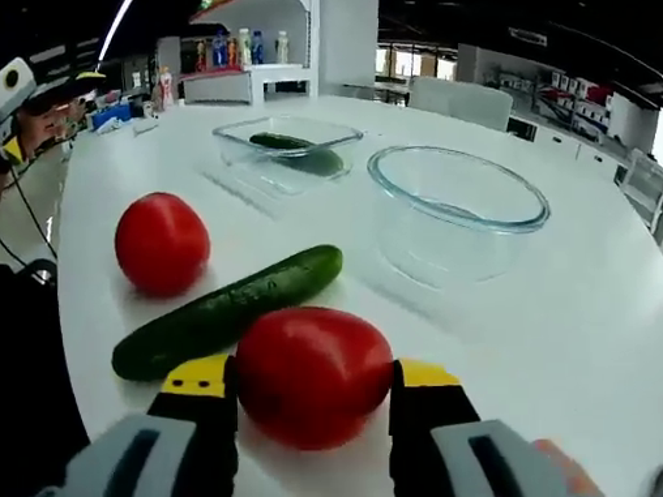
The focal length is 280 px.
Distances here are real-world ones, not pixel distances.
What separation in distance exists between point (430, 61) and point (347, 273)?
22.943 feet

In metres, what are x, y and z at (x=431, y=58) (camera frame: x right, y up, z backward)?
(2.437, 4.423, -5.035)

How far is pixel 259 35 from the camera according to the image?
1057 mm

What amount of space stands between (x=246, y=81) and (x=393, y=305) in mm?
1073

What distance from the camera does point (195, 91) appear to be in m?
1.171

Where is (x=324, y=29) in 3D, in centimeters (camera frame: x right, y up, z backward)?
(-4.5, 223.4, -215.9)

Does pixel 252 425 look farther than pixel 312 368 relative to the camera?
Yes

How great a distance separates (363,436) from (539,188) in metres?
0.489

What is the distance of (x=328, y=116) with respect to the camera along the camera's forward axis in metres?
0.716

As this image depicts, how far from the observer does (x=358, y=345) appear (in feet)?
0.298

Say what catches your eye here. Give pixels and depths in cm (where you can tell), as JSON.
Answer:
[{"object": "red tomato", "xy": [313, 375], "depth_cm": 8.1}, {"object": "rectangular glass container", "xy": [289, 149]}, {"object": "long cucumber", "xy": [229, 309], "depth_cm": 13.8}, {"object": "round glass bowl", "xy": [457, 221]}]

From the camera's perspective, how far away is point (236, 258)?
0.707 feet

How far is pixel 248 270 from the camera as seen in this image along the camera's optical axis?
0.674 feet

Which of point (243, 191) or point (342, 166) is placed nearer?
point (243, 191)

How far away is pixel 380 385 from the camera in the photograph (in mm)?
88

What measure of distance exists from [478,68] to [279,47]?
6241mm

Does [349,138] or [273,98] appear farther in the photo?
[273,98]

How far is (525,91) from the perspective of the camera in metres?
4.393
